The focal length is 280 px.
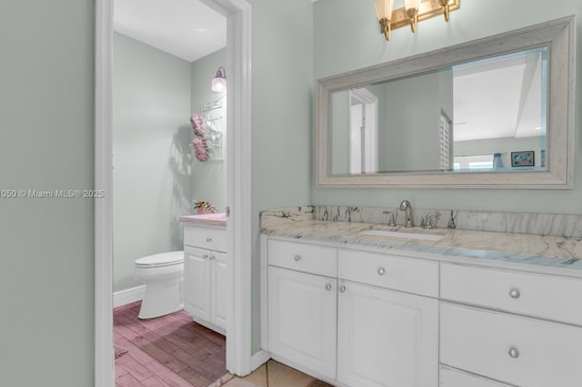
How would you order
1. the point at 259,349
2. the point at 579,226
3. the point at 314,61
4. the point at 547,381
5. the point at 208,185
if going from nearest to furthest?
the point at 547,381, the point at 579,226, the point at 259,349, the point at 314,61, the point at 208,185

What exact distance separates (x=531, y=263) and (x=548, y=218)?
2.08ft

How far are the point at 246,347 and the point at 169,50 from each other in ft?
9.97

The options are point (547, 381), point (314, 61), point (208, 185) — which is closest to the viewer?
point (547, 381)

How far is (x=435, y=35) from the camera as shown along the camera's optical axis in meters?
1.69

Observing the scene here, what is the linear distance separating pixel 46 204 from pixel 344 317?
131 centimetres

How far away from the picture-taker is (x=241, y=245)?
1.67 m

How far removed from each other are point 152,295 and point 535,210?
9.25 ft

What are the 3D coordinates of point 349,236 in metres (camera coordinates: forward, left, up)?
(1.44, -0.30, -0.22)

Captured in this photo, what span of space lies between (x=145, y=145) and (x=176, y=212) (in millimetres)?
779

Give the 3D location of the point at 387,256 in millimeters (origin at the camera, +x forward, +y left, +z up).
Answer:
(1280, -447, -289)

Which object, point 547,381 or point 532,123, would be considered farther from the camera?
point 532,123

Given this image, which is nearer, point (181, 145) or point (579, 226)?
point (579, 226)

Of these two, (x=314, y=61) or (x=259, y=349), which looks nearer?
(x=259, y=349)

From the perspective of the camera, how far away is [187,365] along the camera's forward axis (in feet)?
5.94

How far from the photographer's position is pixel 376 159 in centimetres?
199

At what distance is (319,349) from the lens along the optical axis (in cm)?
151

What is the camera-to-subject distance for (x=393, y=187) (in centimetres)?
188

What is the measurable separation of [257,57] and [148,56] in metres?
1.89

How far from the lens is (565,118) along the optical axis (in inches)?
52.0

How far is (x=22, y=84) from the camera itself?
95 cm

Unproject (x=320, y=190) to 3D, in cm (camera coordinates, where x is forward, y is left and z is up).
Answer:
(221, -23, 2)

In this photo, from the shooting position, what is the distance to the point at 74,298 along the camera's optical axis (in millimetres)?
1060
